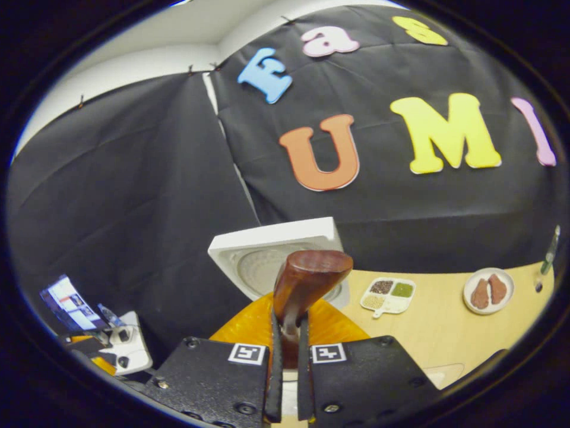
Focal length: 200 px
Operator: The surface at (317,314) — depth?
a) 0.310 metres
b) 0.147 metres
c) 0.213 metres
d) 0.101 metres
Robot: d
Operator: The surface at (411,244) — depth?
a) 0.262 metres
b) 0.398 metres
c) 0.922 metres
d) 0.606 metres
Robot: d
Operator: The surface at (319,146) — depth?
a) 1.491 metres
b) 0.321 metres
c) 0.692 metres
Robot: c
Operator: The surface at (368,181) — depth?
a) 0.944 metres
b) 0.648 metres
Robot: b
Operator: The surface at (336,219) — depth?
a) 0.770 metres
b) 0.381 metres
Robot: a
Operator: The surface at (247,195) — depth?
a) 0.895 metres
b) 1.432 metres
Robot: a
